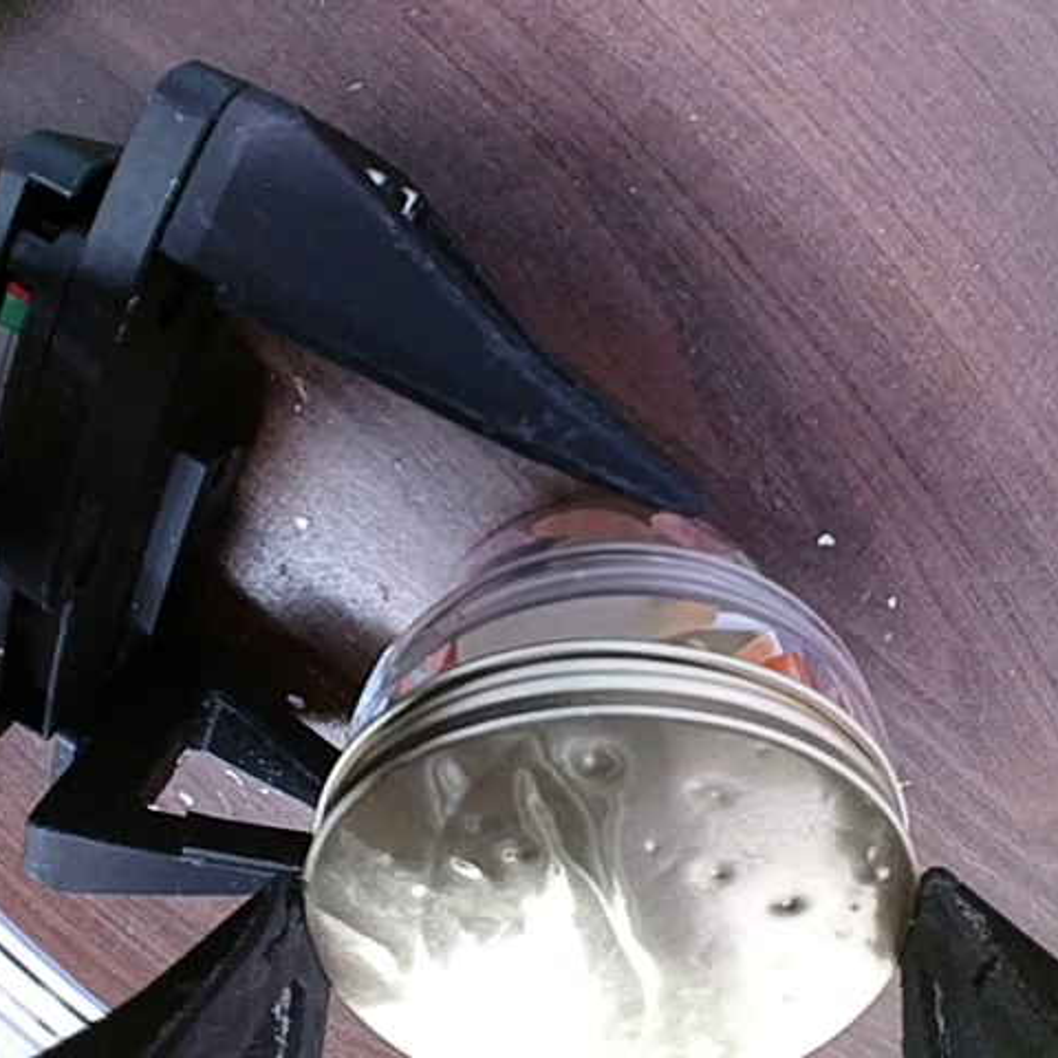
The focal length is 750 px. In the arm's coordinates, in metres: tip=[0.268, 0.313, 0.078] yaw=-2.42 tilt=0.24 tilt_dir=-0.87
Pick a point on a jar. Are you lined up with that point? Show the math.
Jar: pixel (611, 827)
Going straight down, the gripper lands at: (611, 924)
Error right in the image ≈ 0.001 m
Error up in the image ≈ 0.022 m
Image right, in the arm's axes = (cos(yaw), sin(yaw)) = (cos(-2.42), sin(-2.42)) = (-0.751, -0.661)
Image up, in the arm's axes = (-sin(yaw), cos(yaw)) = (0.661, -0.751)
Move = error right * image right + error up * image up = 0.001 * (-0.751, -0.661) + 0.022 * (0.661, -0.751) = (0.014, -0.017) m
New position = tip + move = (0.268, 0.313) + (0.014, -0.017) = (0.282, 0.296) m
Length of the move = sqrt(0.014^2 + (-0.017)^2) = 0.022 m
Lined up (within 0.02 m)? 0.022 >= 0.02, so no
